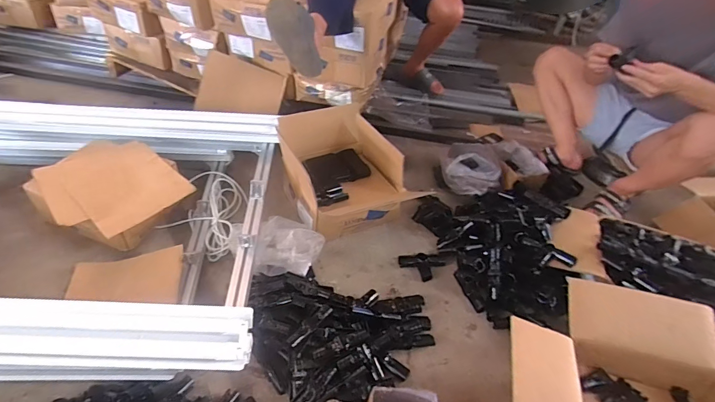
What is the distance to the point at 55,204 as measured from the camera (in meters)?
0.978

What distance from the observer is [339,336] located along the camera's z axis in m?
0.866

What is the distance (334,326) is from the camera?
90.7 cm

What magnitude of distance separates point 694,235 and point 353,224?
132.8 cm

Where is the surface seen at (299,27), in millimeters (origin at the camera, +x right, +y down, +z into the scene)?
(-162, -479, 1056)

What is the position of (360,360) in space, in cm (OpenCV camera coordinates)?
(0.5, 35.2, 85.1)

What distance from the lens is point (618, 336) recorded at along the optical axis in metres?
0.939

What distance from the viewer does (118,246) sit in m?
1.045

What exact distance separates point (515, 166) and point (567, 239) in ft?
1.786

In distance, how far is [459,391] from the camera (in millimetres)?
884

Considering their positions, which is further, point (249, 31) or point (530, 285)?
point (249, 31)

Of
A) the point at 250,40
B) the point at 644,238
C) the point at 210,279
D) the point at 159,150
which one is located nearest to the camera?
the point at 210,279

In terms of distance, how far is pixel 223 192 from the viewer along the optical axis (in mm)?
1249

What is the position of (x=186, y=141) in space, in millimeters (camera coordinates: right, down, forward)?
(-588, -203, 1288)

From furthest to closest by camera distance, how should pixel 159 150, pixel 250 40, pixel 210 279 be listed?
pixel 250 40 → pixel 159 150 → pixel 210 279

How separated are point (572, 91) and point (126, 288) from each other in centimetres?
173.0

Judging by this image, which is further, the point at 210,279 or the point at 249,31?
the point at 249,31

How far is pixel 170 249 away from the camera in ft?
3.212

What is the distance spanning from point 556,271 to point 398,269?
0.402 metres

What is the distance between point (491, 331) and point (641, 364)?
0.322 metres

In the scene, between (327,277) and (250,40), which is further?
(250,40)

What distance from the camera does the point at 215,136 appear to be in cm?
135.9

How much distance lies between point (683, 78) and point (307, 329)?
132.4 centimetres
